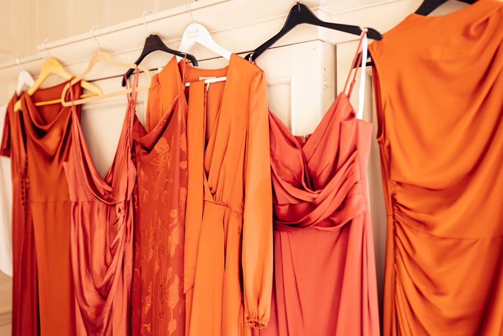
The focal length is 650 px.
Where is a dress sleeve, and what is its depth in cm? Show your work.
Location: (258, 210)
Opposite edges: (258, 73), (258, 327)
Span in pixels = 327 - 73 = 254 px
Physical span ≈ 67.5 cm
Depth = focal length × physical span / span in pixels = 650 × 67.5 / 254 = 172.7 cm
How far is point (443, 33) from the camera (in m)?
1.575
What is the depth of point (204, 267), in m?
1.842
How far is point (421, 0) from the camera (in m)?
1.651
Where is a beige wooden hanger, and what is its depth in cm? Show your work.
Location: (60, 72)
Opposite edges: (16, 102), (99, 87)
Span in pixels = √((99 - 16)² + (102 - 87)²) = 84 px
Physical span ≈ 30.1 cm
Depth = focal length × physical span / span in pixels = 650 × 30.1 / 84 = 232.9 cm
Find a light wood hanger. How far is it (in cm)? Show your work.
Location: (90, 67)
Opposite edges: (62, 92), (143, 66)
Span in pixels = √((143 - 62)² + (92 - 66)²) = 85 px
Physical span ≈ 28.4 cm
Depth = focal length × physical span / span in pixels = 650 × 28.4 / 85 = 217.2 cm
